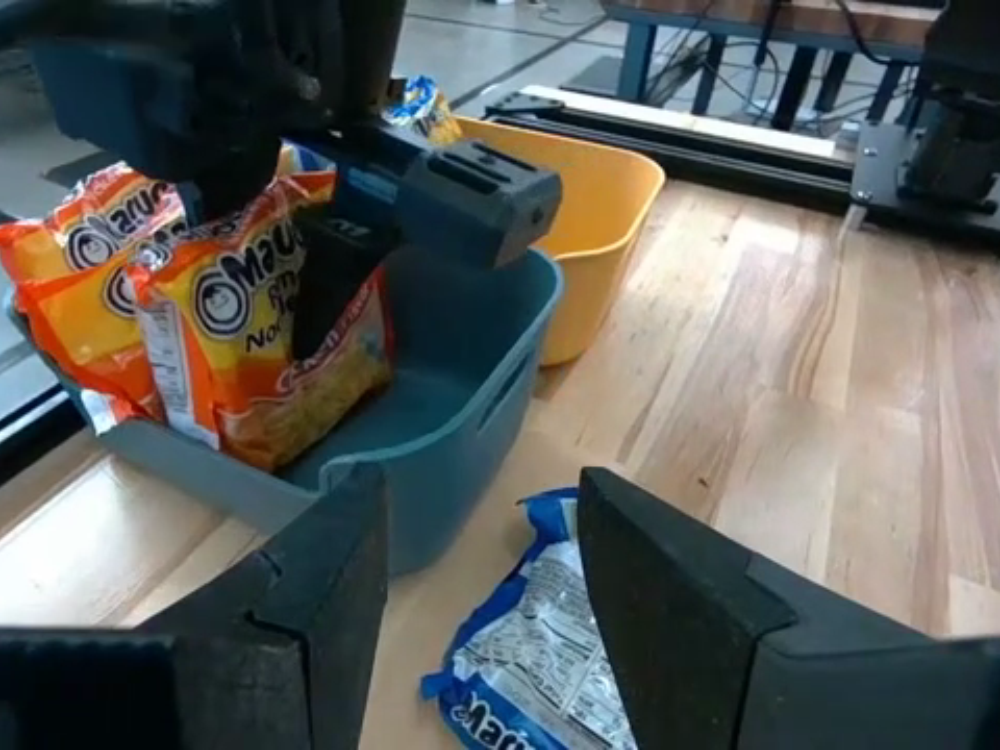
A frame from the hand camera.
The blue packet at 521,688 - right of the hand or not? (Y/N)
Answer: Y
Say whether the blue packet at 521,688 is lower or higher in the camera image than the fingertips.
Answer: lower
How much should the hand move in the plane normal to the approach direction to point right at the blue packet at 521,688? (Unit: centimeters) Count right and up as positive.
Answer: 1.7, -10.1
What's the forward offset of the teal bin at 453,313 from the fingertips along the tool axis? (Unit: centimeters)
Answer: 21.1
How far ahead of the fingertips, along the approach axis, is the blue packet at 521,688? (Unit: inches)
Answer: 2.5
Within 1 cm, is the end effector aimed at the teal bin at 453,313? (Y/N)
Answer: N
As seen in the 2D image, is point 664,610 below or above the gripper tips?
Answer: below
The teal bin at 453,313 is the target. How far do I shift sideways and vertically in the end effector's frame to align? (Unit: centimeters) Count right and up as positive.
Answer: -0.1, -2.3
